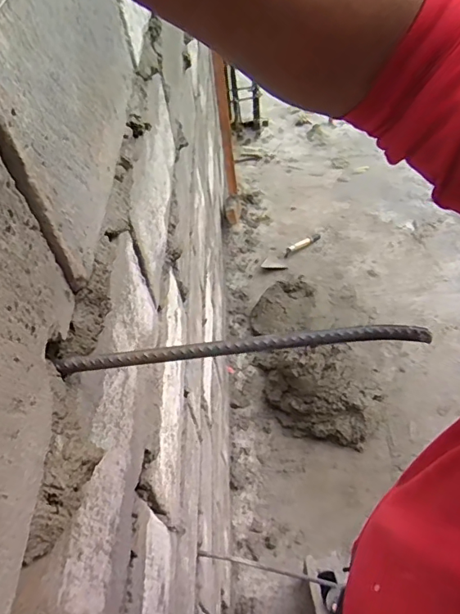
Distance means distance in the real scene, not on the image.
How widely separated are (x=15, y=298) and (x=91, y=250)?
5.11 inches

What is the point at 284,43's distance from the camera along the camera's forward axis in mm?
253

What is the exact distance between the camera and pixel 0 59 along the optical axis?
0.956 feet

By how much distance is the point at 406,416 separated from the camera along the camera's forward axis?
1.837 meters

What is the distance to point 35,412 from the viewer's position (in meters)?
0.302

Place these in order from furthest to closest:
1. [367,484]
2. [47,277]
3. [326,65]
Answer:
[367,484], [47,277], [326,65]

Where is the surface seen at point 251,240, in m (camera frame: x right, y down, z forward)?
(0.114, -0.350, 2.539)

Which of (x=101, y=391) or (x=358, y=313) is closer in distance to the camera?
(x=101, y=391)

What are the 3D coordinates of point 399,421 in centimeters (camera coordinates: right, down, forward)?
(63.6, 43.0, 182.4)

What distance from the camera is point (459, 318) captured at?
205.7cm

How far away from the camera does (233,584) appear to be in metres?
1.539

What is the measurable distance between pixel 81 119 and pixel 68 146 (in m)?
0.051

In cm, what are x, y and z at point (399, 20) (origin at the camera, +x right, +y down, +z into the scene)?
(8.5, -14.3, 24.3)

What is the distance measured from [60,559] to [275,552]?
4.731 ft

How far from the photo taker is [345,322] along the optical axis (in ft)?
6.861

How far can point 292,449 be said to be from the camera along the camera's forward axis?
1.813 metres

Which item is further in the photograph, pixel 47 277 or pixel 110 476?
pixel 110 476

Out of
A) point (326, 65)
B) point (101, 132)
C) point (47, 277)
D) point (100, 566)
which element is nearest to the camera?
point (326, 65)

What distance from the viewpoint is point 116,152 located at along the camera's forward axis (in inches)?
20.46

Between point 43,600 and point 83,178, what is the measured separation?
314 millimetres

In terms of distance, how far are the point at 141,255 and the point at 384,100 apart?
404mm

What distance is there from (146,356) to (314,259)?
6.906 feet

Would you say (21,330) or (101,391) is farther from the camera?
(101,391)
